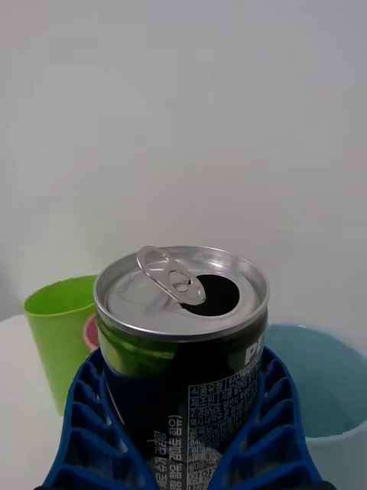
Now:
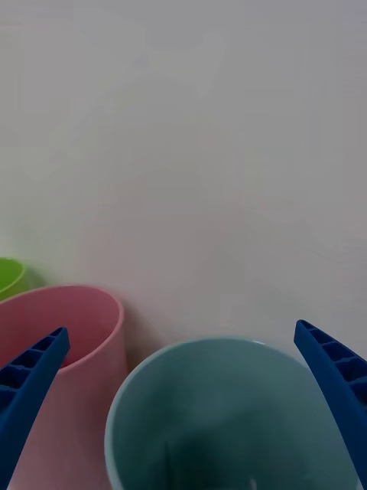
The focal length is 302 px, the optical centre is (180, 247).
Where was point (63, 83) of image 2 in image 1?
[160, 147]
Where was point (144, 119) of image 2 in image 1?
[221, 168]
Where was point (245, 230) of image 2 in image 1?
[297, 240]
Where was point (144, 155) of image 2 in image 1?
[220, 192]
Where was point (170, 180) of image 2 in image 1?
[240, 208]
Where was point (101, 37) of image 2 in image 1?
[190, 117]
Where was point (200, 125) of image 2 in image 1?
[262, 171]
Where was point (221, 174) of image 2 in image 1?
[278, 203]
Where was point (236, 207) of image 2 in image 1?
[290, 225]
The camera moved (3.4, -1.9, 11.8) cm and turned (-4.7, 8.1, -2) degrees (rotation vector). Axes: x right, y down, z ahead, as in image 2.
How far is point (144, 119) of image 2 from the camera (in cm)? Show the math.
In image 1: (221, 168)
Lens distortion: small
With the camera's turn undone = (221, 168) rotated by (4.7, -8.1, 2) degrees = (182, 143)
Shift in x = 182 − 144 = 38 px
Pixels from centre = 182 − 180 = 2 px
Depth = (focal length × move right − pixels from centre × move ahead) / shift = (302 × 3.4 − 2 × 11.8) / 38 = (1026.8 − 23.6) / 38 = 1003.2 / 38 = 26.4 cm
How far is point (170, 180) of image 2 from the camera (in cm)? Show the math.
In image 1: (240, 208)
Lens distortion: small
With the camera's turn undone = (240, 208) rotated by (4.7, -8.1, 2) degrees = (199, 185)
Shift in x = 199 − 170 = 29 px
Pixels from centre = 199 − 180 = 19 px
Depth = (focal length × move right − pixels from centre × move ahead) / shift = (302 × 3.4 − 19 × 11.8) / 29 = (1026.8 − 224.2) / 29 = 802.6 / 29 = 27.7 cm
